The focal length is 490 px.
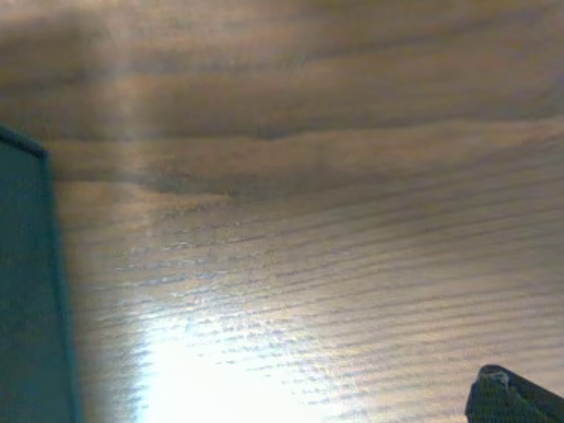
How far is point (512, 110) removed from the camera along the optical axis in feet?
0.61

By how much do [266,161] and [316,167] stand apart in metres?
0.02

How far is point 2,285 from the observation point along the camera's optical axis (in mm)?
124

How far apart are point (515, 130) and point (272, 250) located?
98 mm

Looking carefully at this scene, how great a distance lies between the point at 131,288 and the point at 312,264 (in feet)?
0.21

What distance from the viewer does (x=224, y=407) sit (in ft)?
0.56

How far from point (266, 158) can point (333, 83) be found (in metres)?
0.04

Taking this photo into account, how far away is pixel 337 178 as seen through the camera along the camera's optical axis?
0.18 metres

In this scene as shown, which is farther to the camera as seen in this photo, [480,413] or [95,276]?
[95,276]

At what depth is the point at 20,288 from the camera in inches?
5.32

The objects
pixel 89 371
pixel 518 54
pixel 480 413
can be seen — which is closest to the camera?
pixel 480 413

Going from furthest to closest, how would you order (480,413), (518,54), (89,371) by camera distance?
(518,54) → (89,371) → (480,413)

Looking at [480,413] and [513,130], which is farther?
[513,130]

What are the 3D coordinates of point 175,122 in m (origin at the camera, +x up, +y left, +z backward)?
(0.032, 0.039, -0.176)

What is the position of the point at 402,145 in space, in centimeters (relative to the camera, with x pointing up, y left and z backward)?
(2.4, -4.3, -18.3)

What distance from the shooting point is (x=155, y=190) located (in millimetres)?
174

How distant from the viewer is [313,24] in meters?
0.18

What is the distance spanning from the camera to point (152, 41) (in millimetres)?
178

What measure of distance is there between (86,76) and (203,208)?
66 mm

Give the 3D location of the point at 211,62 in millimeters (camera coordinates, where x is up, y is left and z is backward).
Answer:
(55, 26, -179)

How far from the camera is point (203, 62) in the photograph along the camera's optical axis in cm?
17.9
